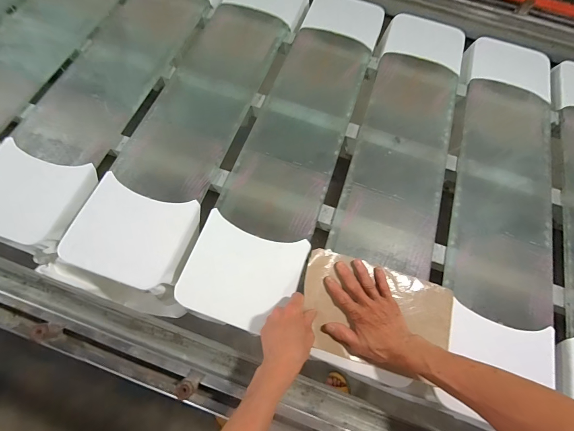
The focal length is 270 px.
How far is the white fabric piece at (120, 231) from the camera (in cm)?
52.1
